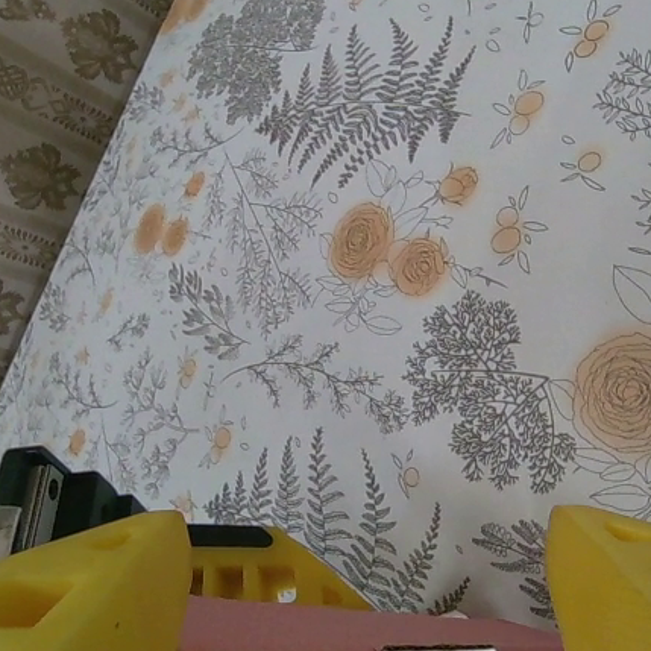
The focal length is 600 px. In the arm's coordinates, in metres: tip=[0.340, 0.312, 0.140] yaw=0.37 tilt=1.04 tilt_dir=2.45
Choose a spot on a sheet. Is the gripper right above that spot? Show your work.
Sheet: at (452, 246)
Going straight down, the gripper lands at: (623, 546)
Offset right in the picture: about -0.047 m
Offset up in the picture: about 0.122 m
Picture right, in the arm's axes = (cos(yaw), sin(yaw)) = (cos(0.37), sin(0.37)) = (0.932, 0.362)
Picture up, in the arm's axes = (-sin(yaw), cos(yaw)) = (-0.362, 0.932)
Move = offset right * picture right + offset up * picture up = -0.047 * (0.932, 0.362) + 0.122 * (-0.362, 0.932) = (-0.088, 0.097) m
Goal = tip + move = (0.340, 0.312) + (-0.088, 0.097) = (0.252, 0.409) m
Length of the move = sqrt((-0.088)^2 + 0.097^2) = 0.131 m
Lined up (within 0.02 m)? 0.131 >= 0.02, so no
